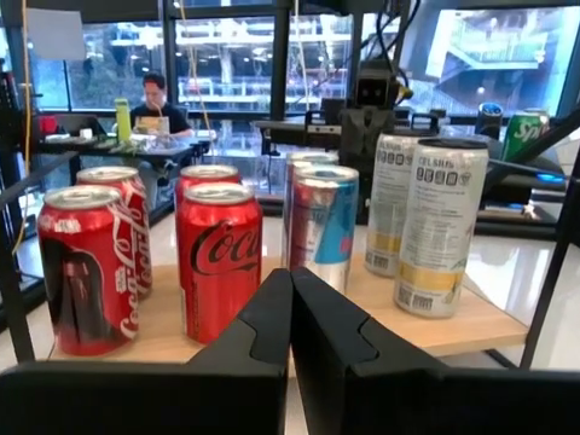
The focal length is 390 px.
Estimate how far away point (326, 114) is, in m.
1.09
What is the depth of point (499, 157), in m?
0.95
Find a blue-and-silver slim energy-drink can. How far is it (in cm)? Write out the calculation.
Position in the image: (325, 185)
Edge pixels: (291, 226), (355, 230)
Apparent span = √((355 - 291)² + (230 - 226)²) = 64 px
True span ≈ 5.1 cm
Depth = focal length · true span / apparent span = 390 · 5.1 / 64 = 31.1 cm
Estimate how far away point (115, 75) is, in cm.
348.3
